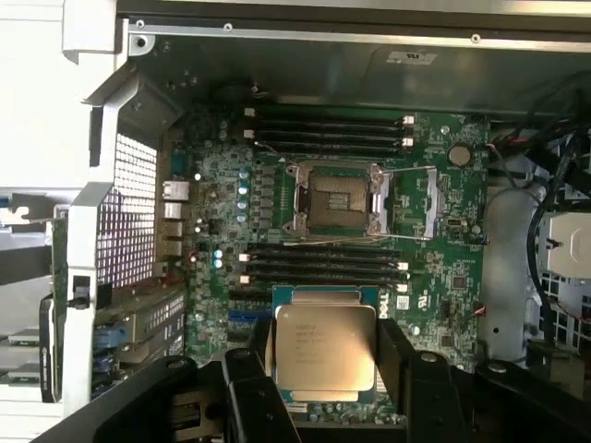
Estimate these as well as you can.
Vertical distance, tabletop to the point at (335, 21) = 16.7 cm
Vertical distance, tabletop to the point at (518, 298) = 0.0 cm
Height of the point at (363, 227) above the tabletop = 1.5 cm
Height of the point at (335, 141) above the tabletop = 1.9 cm
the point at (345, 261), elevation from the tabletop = 1.5 cm
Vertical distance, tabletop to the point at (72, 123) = 0.0 cm
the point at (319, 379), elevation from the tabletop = 23.4 cm
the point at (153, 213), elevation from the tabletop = 5.5 cm
